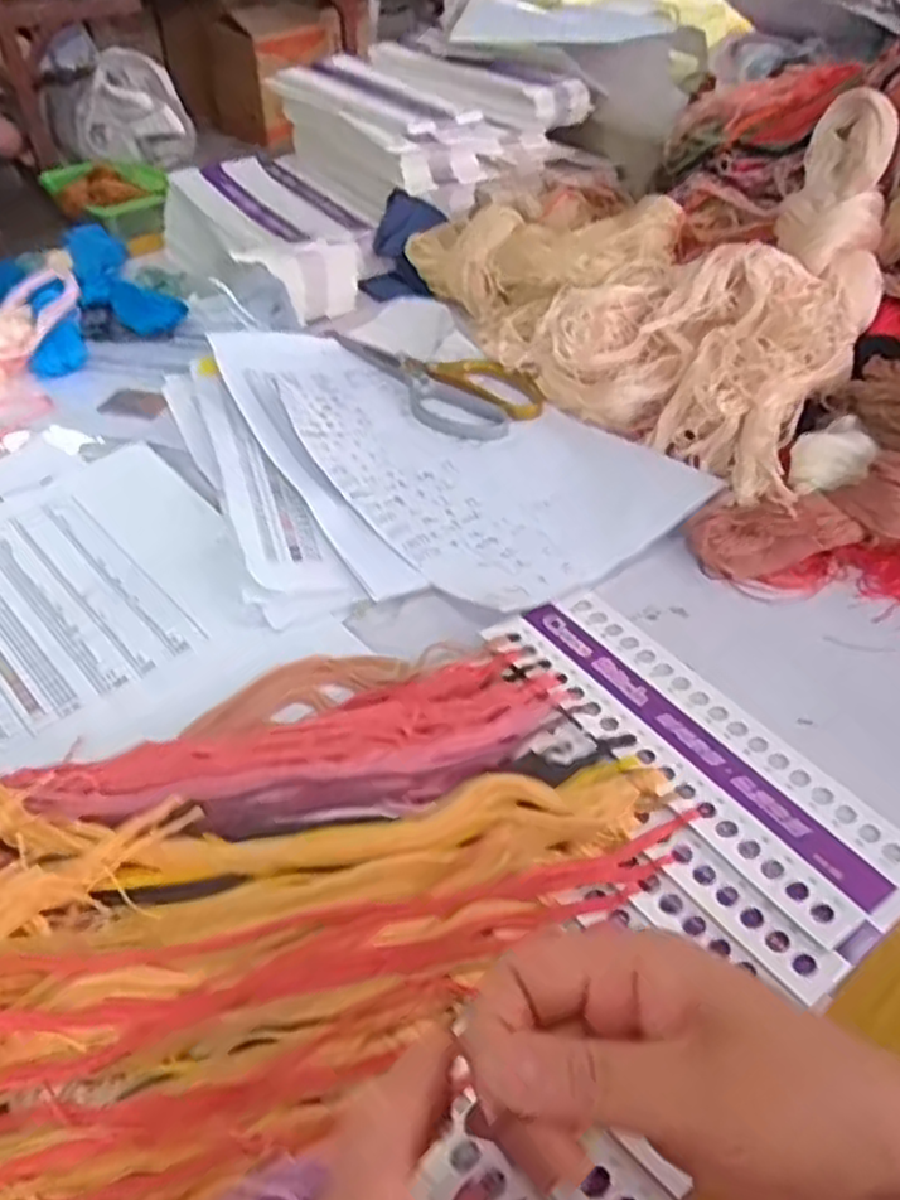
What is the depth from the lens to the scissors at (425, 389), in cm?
75.1
